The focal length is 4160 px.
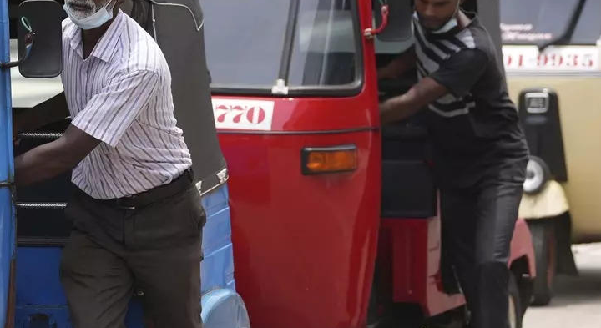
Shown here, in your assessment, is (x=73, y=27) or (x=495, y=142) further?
(x=495, y=142)

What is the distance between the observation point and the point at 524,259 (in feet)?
63.7

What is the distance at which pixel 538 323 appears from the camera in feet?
77.8

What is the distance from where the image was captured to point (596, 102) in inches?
960

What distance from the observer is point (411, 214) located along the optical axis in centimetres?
1843

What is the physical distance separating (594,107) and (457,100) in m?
7.03

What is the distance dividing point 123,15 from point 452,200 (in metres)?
5.21

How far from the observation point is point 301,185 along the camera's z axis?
660 inches

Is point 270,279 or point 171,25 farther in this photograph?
point 270,279

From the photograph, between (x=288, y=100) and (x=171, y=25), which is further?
(x=288, y=100)

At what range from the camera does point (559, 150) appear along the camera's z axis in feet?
80.5

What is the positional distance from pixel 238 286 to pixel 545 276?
783cm

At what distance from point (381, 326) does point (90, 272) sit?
576 cm

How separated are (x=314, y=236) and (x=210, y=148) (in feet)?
7.30

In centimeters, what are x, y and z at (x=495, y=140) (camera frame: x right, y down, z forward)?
(81, -10, 1741)

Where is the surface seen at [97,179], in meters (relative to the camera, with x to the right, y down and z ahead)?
(-0.62, 0.05, 12.76)

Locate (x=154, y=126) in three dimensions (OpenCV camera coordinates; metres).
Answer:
(-0.45, -0.12, 12.79)

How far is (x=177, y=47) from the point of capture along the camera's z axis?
46.6 feet

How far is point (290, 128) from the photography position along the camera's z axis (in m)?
16.8

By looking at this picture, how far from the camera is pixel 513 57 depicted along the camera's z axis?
24711 mm

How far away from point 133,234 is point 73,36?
0.64 m

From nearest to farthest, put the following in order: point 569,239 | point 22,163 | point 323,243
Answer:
point 22,163
point 323,243
point 569,239

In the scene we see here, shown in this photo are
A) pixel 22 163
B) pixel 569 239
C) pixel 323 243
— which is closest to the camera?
pixel 22 163
